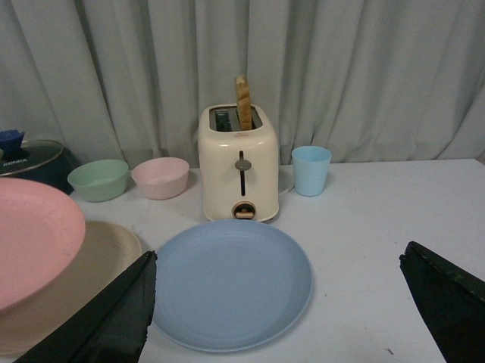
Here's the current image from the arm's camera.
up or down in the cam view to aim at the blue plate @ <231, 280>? down
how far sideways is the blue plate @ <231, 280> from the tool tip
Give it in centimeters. left by 2.5 centimeters
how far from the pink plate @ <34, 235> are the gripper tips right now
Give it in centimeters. 41.0 centimeters
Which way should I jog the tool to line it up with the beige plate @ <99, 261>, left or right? left
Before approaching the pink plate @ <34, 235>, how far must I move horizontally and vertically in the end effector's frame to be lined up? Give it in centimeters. left by 28.3 centimeters, then down by 18.5 centimeters
